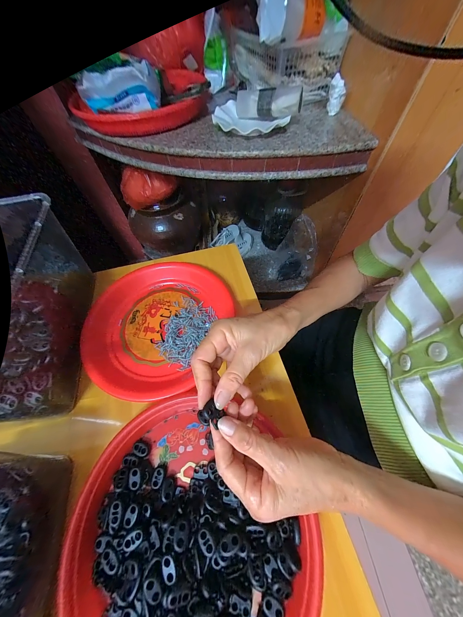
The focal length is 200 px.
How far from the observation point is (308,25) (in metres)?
0.43

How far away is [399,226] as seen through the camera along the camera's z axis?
25.5cm

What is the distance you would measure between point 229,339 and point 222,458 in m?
0.10

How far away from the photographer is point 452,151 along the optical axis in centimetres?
44.3

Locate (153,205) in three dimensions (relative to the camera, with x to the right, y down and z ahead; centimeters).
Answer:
(-27.8, -36.8, 72.4)

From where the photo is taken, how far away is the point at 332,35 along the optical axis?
0.48 m

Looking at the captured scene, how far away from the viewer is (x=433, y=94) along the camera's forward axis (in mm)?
359

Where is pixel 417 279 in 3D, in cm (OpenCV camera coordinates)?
(19.6, -3.0, 21.4)

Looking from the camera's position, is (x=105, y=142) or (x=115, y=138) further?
(x=105, y=142)

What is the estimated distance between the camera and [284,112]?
0.45 metres

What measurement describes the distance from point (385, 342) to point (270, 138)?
47.7cm

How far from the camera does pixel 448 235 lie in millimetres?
198

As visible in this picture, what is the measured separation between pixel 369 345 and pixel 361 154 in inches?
16.61

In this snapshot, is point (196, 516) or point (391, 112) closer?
point (196, 516)

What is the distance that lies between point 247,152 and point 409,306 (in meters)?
0.42

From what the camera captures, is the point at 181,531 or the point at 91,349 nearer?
the point at 181,531

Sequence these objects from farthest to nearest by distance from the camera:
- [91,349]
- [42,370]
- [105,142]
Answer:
[105,142] → [91,349] → [42,370]

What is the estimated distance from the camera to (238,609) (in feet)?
0.59

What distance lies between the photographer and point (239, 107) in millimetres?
472

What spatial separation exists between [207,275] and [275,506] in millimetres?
304

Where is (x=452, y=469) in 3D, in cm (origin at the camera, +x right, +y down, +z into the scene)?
(24.5, 17.9, 22.5)

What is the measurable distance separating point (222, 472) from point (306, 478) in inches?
2.74

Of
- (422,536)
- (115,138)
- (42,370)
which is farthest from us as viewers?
(115,138)
